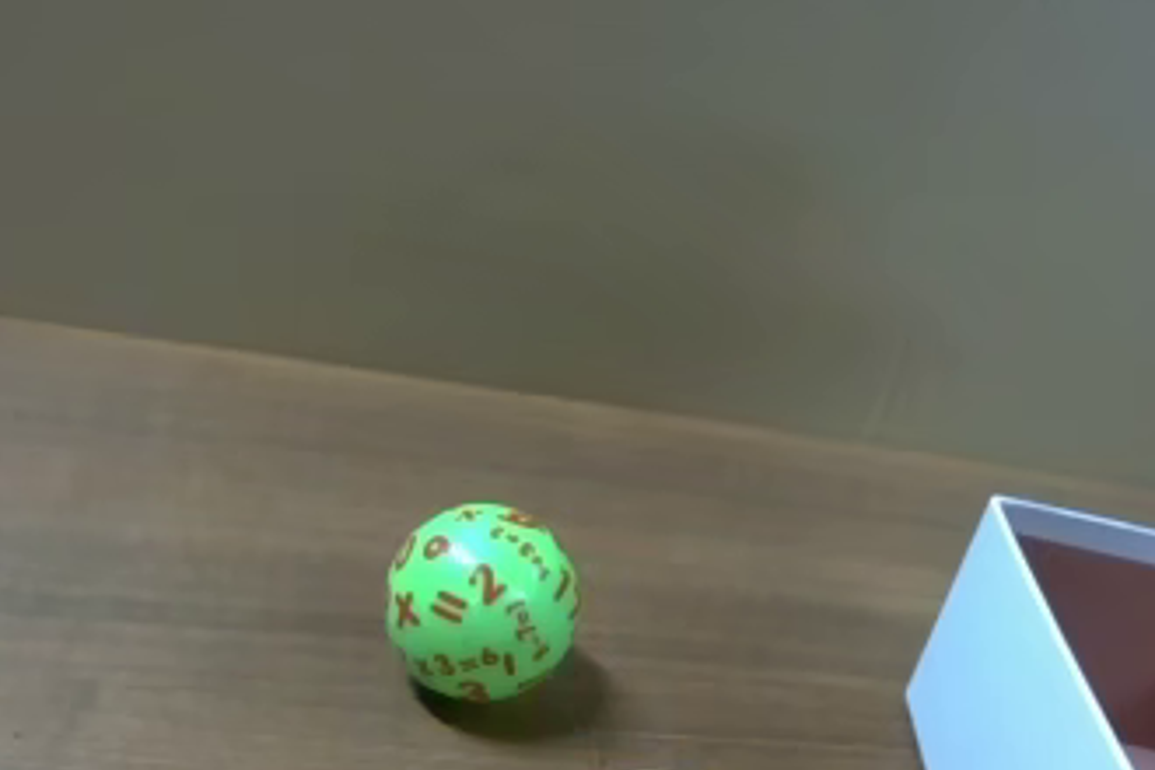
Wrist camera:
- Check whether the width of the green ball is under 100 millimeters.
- yes
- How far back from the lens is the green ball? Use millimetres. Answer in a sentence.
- That's 352 millimeters.
